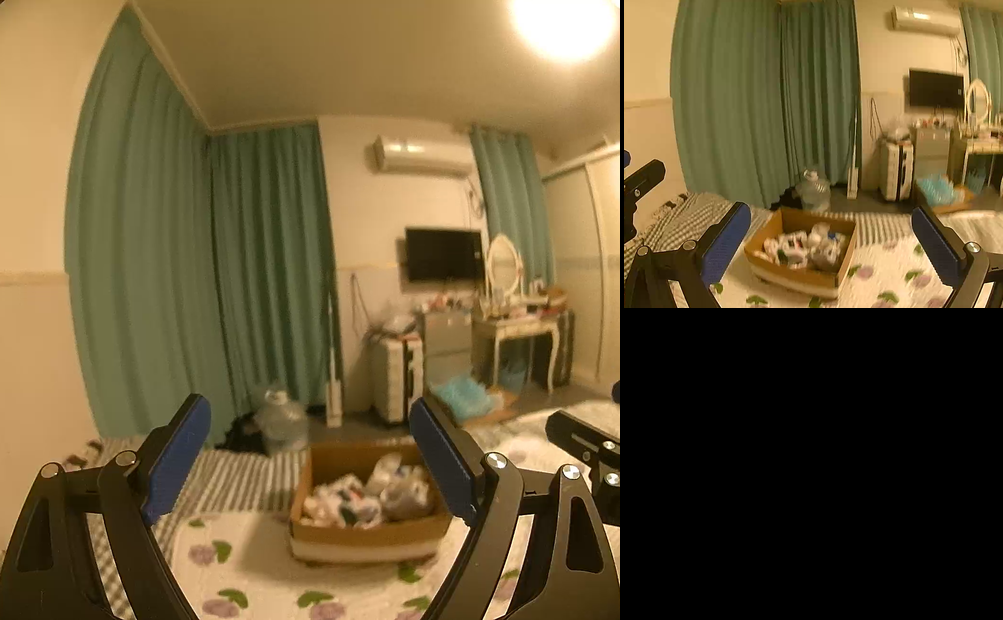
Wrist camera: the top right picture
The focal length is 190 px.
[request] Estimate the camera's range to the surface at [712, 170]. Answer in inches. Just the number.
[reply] 44.1
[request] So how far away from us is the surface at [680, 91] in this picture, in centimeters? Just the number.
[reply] 80.3
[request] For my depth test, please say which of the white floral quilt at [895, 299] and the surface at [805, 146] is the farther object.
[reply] surface at [805, 146]
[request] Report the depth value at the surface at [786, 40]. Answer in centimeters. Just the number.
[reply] 201.4
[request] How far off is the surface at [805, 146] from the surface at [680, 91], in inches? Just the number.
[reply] 65.1
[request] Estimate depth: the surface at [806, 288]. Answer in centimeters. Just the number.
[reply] 34.4
